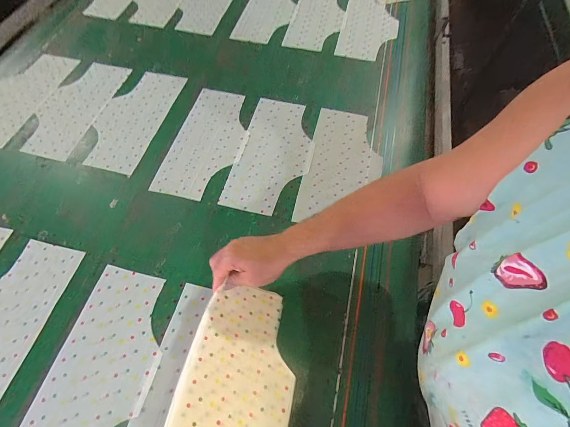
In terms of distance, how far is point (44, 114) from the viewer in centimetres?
75.1

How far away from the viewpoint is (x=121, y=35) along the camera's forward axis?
876mm

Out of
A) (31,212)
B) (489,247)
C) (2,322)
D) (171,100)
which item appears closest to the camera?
(489,247)

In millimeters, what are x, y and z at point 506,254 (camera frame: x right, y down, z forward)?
(204, 37, 270)

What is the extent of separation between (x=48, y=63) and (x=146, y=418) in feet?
3.207

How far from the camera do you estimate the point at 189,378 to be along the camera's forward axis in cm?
42.5

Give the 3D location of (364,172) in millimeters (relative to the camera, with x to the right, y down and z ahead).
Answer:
(179, -93, 664)

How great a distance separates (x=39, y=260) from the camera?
0.570m

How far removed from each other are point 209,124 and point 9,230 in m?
0.473

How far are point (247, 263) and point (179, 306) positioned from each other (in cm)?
18.1

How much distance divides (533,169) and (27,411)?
2.384ft

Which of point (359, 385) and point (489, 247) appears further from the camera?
point (359, 385)

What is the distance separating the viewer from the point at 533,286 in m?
0.243

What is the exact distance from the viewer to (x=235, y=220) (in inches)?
23.89

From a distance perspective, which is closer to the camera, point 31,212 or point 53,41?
point 31,212

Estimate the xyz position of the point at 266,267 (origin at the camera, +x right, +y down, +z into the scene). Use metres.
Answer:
(-0.028, 0.083, 0.452)

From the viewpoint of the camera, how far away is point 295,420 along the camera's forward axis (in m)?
0.450

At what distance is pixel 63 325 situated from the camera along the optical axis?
516 millimetres

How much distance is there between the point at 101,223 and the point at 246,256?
1.185ft

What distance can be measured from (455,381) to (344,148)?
50.2cm

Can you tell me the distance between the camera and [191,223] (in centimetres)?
60.2

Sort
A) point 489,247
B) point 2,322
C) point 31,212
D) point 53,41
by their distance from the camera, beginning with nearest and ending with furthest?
point 489,247, point 2,322, point 31,212, point 53,41

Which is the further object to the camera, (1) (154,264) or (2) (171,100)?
(2) (171,100)
